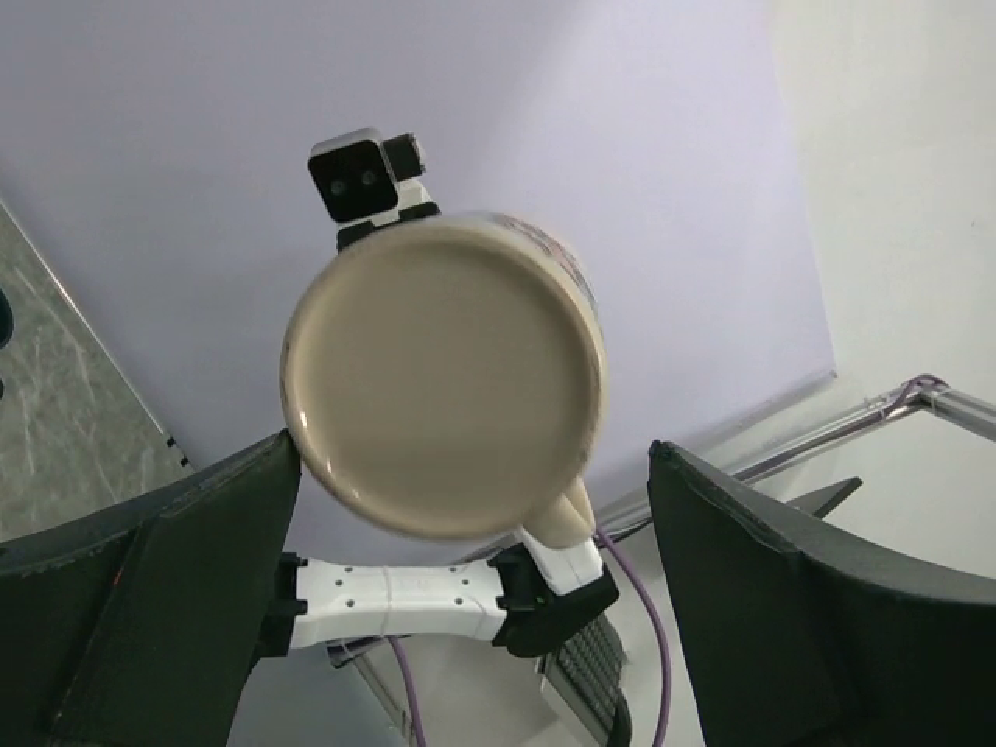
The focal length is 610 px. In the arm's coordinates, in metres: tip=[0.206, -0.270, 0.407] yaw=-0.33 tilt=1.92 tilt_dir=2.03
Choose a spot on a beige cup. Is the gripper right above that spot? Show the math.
Beige cup: at (444, 358)
Spot straight below the gripper: (397, 487)
Error right in the picture ≈ -0.022 m, after correcting for the viewing angle (in raw pixels, the point is right of the landing spot)
Error up in the picture ≈ -0.012 m, after correcting for the viewing angle (in raw pixels, the point is above the landing spot)
Picture right, in the arm's axes = (cos(yaw), sin(yaw)) = (cos(-0.33), sin(-0.33)) = (0.946, -0.324)
Picture up, in the arm's axes = (-sin(yaw), cos(yaw)) = (0.324, 0.946)
Move = error right × picture right + error up × picture up = -0.022 × (0.946, -0.324) + (-0.012) × (0.324, 0.946) = (-0.025, -0.004) m
Target = tip + move = (0.206, -0.270) + (-0.025, -0.004) = (0.181, -0.274) m
Length of the move = √((-0.025)² + (-0.004)²) = 0.025 m
Lined up (within 0.02 m)? 0.025 ≥ 0.02, so no
